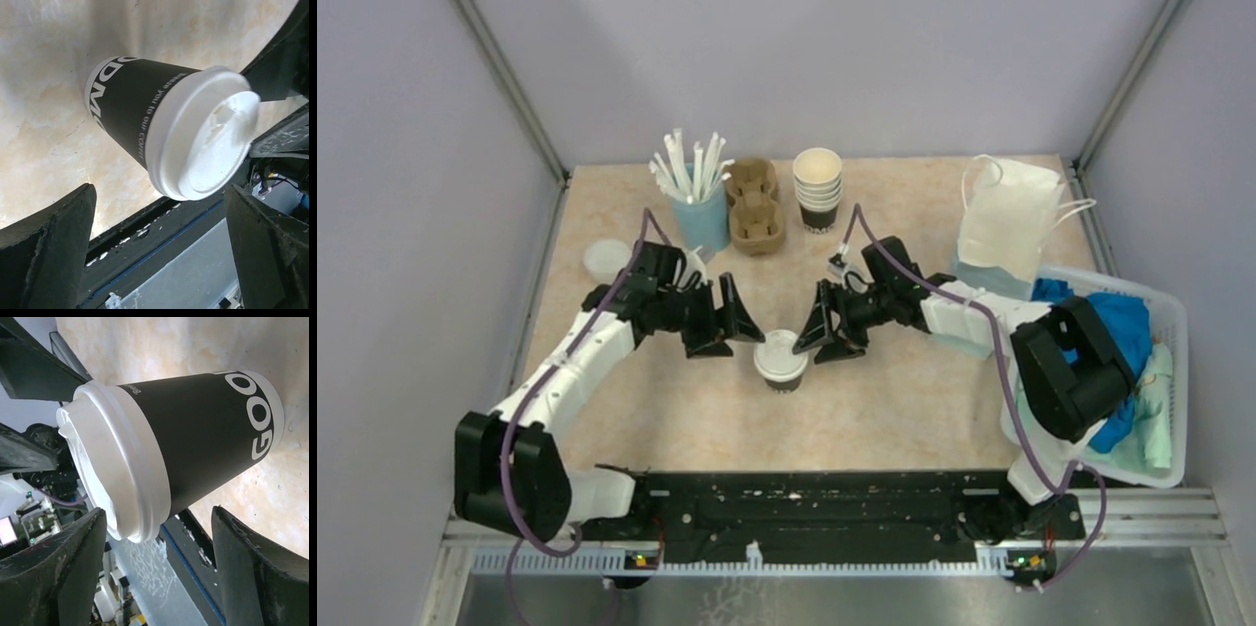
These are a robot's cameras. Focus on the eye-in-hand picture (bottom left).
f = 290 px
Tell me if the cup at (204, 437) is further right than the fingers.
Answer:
Yep.
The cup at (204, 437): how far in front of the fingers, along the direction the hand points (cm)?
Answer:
Around 2.4 cm to go.
